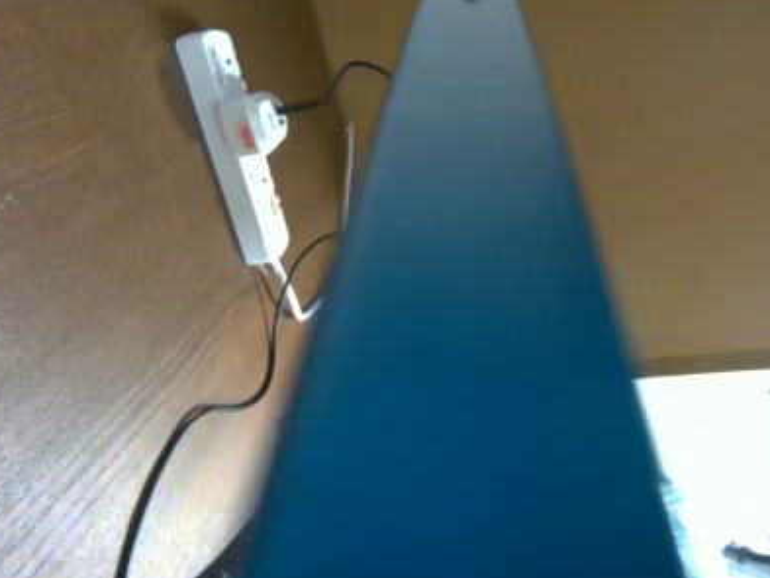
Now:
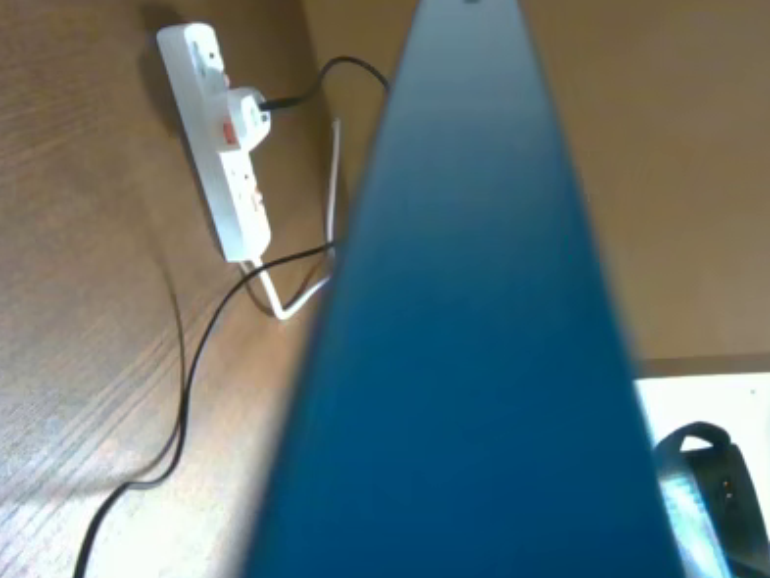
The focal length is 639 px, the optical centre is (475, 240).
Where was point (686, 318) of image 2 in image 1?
[703, 314]
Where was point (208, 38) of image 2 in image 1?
[225, 44]
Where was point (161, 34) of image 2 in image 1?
[180, 41]
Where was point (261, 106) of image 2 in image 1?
[278, 110]
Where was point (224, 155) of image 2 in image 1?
[242, 159]
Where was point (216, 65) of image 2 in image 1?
[233, 71]
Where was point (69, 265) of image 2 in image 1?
[96, 268]
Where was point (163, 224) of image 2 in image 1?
[185, 227]
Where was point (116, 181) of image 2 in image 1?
[139, 185]
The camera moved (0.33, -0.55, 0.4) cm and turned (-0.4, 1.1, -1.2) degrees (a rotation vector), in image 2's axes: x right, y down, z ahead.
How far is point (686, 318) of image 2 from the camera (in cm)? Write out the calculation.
In image 1: (703, 314)
Lens distortion: small
Corrected for the turn = (703, 314) rotated by (0.4, -1.1, 1.2) degrees = (688, 314)
Parallax in y = 314 - 318 = -4 px, too small to triangulate
Estimated depth ≈ 100.4 cm
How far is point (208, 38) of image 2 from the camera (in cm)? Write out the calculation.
In image 1: (225, 44)
Lens distortion: small
Corrected for the turn = (225, 44) rotated by (0.4, -1.1, 1.2) degrees = (214, 32)
Parallax in x = 214 - 208 = 6 px, too small to triangulate
Estimated depth ≈ 53.7 cm
